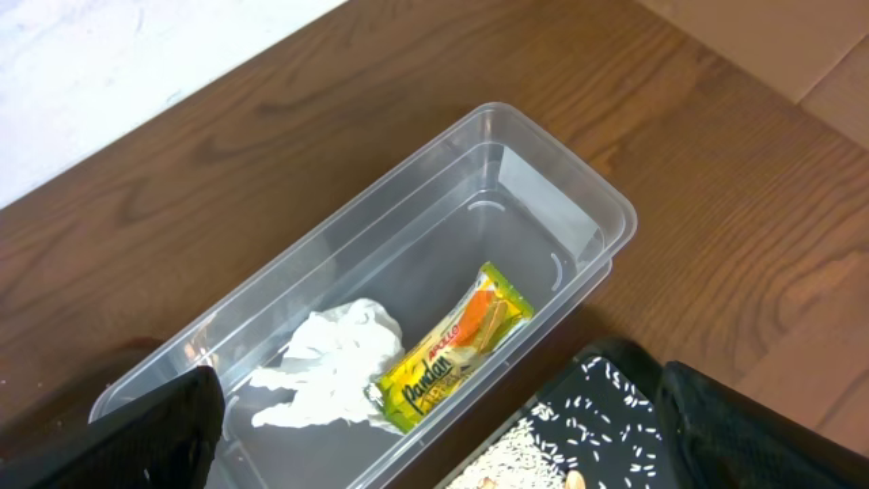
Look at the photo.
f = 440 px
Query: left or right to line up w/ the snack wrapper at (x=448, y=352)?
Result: Confirmed: right.
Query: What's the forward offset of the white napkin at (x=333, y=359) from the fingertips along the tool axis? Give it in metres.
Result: 0.181 metres.
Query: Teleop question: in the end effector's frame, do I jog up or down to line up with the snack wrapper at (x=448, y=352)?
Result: Move down.
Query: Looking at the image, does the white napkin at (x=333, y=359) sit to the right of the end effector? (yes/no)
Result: No
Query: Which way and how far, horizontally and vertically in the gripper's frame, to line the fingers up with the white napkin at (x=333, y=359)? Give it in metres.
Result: Go 0.071 metres to the left and 0.137 metres down.
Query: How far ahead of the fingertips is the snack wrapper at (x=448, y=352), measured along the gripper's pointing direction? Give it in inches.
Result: Around 7.4 inches to go.
